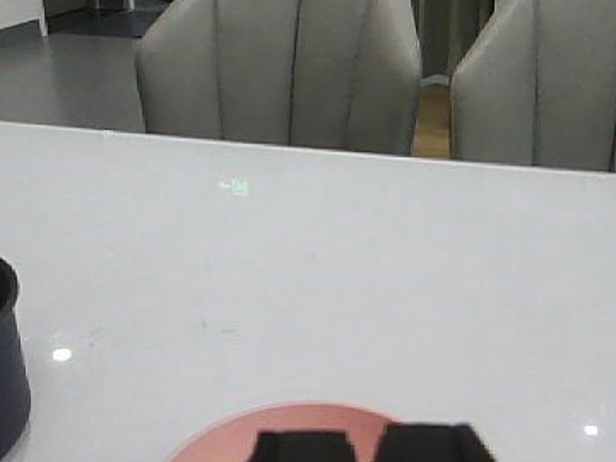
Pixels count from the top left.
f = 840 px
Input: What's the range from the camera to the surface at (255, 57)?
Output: 138.8 cm
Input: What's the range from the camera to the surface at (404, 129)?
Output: 124.7 cm
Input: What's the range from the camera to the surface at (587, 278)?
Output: 64.2 cm
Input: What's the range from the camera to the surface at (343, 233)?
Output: 73.6 cm
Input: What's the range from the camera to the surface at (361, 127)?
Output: 131.0 cm
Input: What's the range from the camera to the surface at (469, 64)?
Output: 118.2 cm
